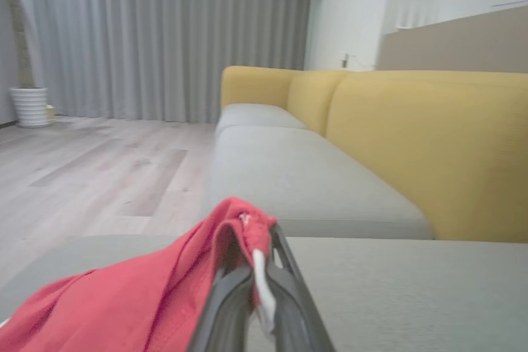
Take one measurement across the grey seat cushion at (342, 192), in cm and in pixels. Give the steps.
Physical span ≈ 62.9 cm
Opposite edges: (212, 163), (419, 210)
Apparent span = √((419 - 212)² + (210 - 163)²) = 212 px
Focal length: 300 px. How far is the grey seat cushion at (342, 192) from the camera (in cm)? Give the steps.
Depth = focal length · physical span / apparent span = 300 · 62.9 / 212 = 89.0 cm
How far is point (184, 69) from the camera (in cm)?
348.4
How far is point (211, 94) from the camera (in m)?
3.624
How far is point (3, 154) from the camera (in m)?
2.022
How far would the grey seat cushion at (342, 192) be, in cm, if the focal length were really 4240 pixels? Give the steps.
Depth = focal length · physical span / apparent span = 4240 · 62.9 / 212 = 1258.0 cm
